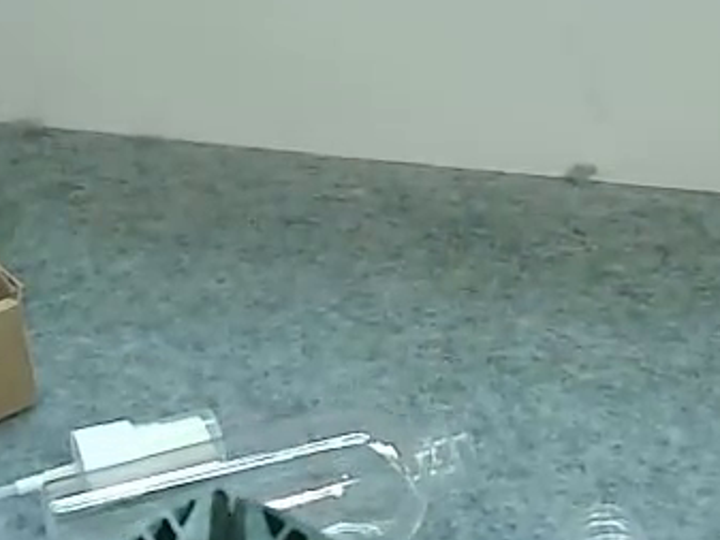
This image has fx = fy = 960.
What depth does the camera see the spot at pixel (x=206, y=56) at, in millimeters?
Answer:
453 millimeters
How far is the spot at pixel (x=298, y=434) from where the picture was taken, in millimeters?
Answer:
298 millimeters
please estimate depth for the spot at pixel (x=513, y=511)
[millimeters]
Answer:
274 millimeters
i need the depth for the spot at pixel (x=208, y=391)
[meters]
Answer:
0.314 meters
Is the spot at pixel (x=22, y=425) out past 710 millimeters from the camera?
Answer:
No
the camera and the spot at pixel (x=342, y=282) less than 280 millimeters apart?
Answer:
No
